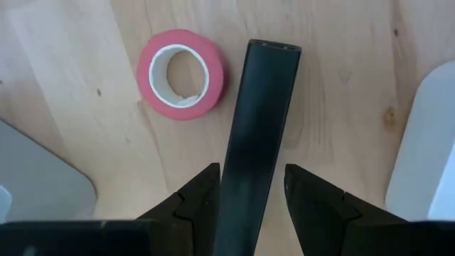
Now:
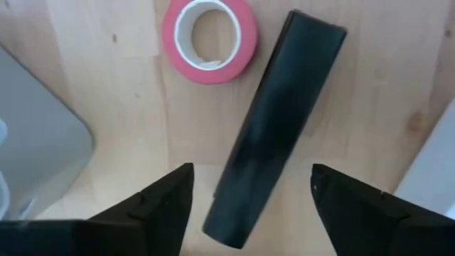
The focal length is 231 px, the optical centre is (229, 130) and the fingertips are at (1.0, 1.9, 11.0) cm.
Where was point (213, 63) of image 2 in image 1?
[191, 98]
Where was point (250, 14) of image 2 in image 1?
[214, 50]
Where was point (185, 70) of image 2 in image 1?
[165, 111]
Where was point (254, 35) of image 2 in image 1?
[221, 68]
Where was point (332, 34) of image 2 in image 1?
[287, 56]
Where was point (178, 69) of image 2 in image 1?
[159, 111]
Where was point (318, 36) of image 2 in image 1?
[275, 60]
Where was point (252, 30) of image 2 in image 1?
[217, 65]
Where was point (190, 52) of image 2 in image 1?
[168, 93]
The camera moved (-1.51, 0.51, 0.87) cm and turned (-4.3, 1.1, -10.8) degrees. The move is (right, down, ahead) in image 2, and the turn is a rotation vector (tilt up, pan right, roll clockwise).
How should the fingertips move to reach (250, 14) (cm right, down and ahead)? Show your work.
Same point in image 1: (214, 50)
Lens distortion: small
Corrected for the turn = (214, 50) rotated by (4.3, -1.1, 10.8) degrees = (226, 28)
Disparity in x = 226 − 250 = -24 px
Pixels from centre = 226 − 229 = -3 px
Depth = (focal length × move right − pixels from centre × move ahead) ÷ disparity = (231 × (-1.51) − (-3) × 0.87) ÷ (-24) = (-348.81 − (-2.61)) ÷ (-24) = -346.2 ÷ (-24) = 14.4 cm
Right of the camera = (x − centre x) × depth ÷ focal length = (250 − 229) × 14.4 ÷ 231 = 1.3 cm
Down from the camera = (y − centre y) × depth ÷ focal length = (14 − 130) × 14.4 ÷ 231 = -7.2 cm
Offset = (right, down, depth) − fingertips = (1.3, -7.2, 14.4) − (1.0, 1.9, 11.0) = (0.3, -9.1, 3.4) cm
Would closing now pinch that exact spot? no
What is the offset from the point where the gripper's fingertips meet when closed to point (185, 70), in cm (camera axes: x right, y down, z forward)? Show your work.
Same point in image 1: (165, 111)
Lens distortion: small
Corrected for the turn = (165, 111) rotated by (4.3, -1.1, 10.8) degrees = (166, 81)
Disparity in x = 166 − 185 = -19 px
Pixels from centre = 166 − 229 = -63 px
Depth = (focal length × move right − pixels from centre × move ahead) ÷ disparity = (231 × (-1.51) − (-63) × 0.87) ÷ (-19) = (-348.81 − (-54.81)) ÷ (-19) = -294 ÷ (-19) = 15.5 cm
Right of the camera = (x − centre x) × depth ÷ focal length = (185 − 229) × 15.5 ÷ 231 = -3.0 cm
Down from the camera = (y − centre y) × depth ÷ focal length = (70 − 130) × 15.5 ÷ 231 = -4.0 cm
Offset = (right, down, depth) − fingertips = (-3.0, -4.0, 15.5) − (1.0, 1.9, 11.0) = (-4.0, -5.9, 4.5) cm
Would closing now pinch that exact spot? no
